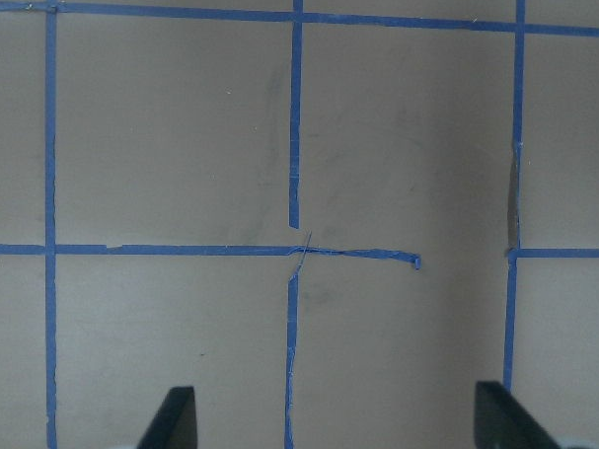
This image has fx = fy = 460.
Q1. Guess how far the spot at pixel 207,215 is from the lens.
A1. 470 mm or so.

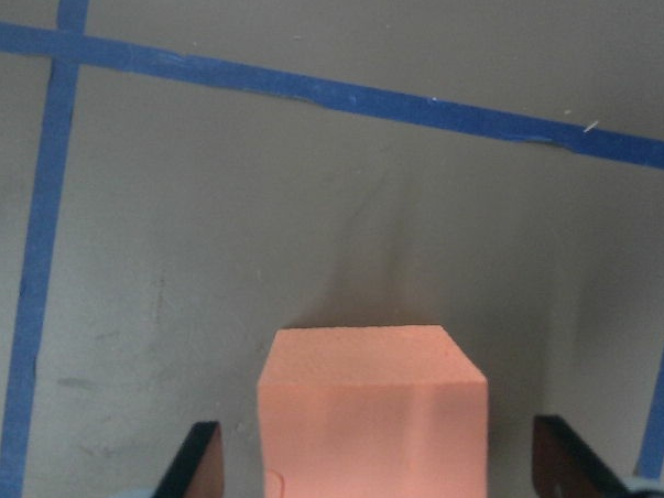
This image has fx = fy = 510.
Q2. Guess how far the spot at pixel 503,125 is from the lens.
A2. 181 mm or so.

